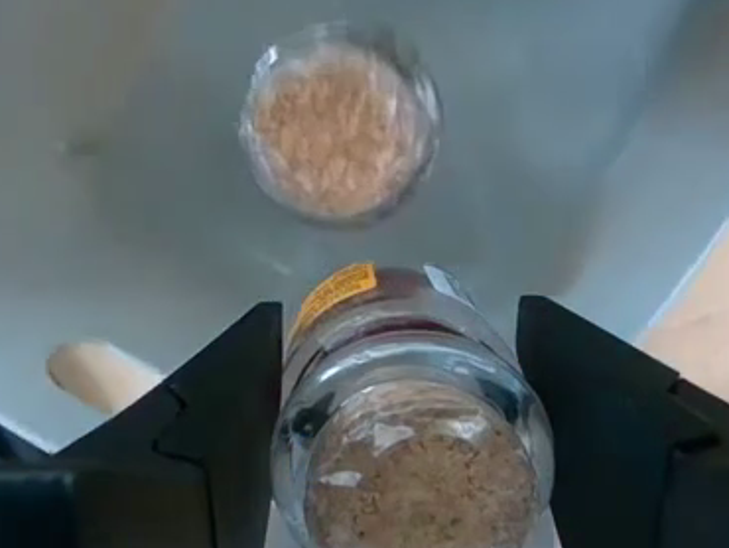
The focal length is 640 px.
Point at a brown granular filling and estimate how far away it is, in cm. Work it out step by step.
Pixel: (422, 485)
Opposite edges: (312, 472), (534, 472)
Size in the image = 534 − 312 = 222 px
True size ≈ 2.6 cm
Distance = focal length × true size ÷ size in the image = 640 × 2.6 ÷ 222 = 7.5 cm
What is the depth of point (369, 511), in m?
0.075
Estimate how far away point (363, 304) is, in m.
0.095
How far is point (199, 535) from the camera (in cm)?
6.3
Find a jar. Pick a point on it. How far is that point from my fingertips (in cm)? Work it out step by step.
Where the fingertips would meet: at (397, 326), depth ≈ 11.0 cm
Jar: at (414, 438), depth ≈ 7.4 cm
Forward = object depth − fingertip depth = 7.4 − 11.0 = -3.6 cm
Right of the fingertips ≈ -0.1 cm
Down from the fingertips ≈ 0.7 cm
Total distance = √(forward² + right² + down²) = √((-3.6)² + (-0.1)² + 0.7²) = 3.7 cm
